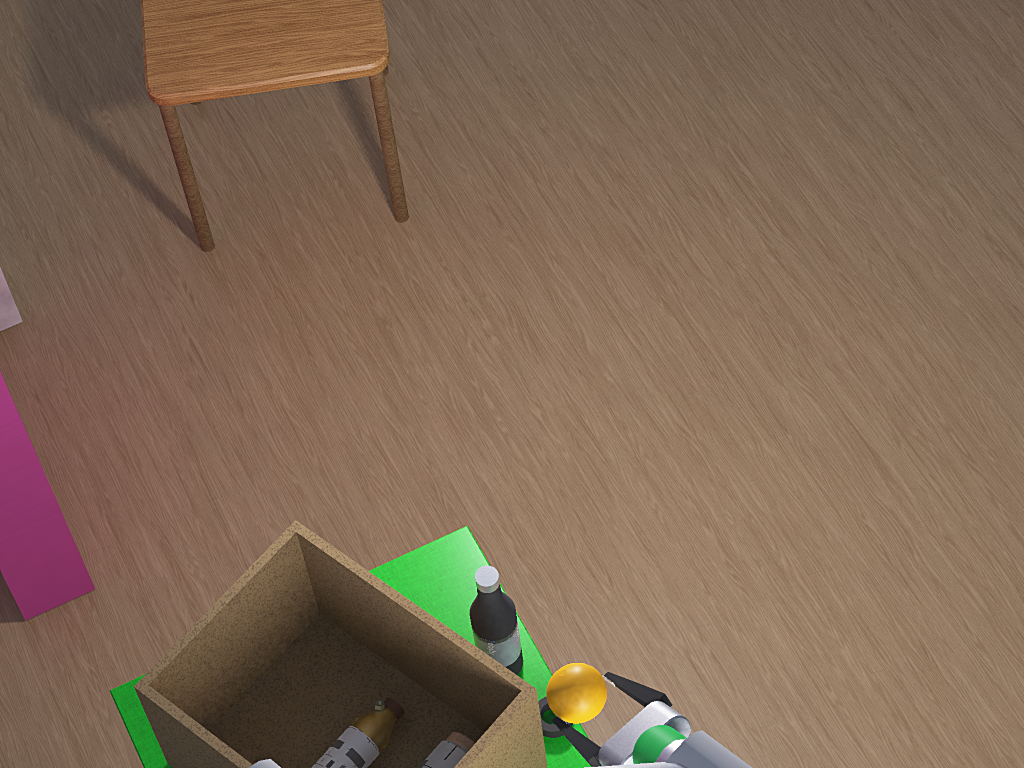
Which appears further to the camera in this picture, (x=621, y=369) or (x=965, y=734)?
(x=621, y=369)

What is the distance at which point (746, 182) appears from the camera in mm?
4687

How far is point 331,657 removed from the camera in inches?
127.92

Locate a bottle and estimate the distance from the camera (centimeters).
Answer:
(495,621), 308.9 centimeters

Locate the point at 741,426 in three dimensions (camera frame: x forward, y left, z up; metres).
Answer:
(4.374, -0.414, -0.077)

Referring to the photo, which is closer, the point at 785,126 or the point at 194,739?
the point at 194,739

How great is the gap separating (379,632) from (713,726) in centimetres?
104.1

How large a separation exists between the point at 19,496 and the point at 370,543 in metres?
0.649

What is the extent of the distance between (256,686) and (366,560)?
3.440 feet

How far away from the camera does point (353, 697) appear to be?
321.3cm

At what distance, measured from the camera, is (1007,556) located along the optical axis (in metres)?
4.184

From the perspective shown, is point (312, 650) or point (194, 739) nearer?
point (194, 739)

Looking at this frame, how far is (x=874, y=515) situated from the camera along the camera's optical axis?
4250 mm

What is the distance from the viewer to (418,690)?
3212mm

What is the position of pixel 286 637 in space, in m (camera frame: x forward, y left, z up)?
(3.244, 0.302, -0.339)

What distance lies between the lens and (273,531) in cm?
432.1

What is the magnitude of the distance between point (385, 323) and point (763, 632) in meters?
0.956

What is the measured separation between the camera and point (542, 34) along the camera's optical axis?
16.211 feet
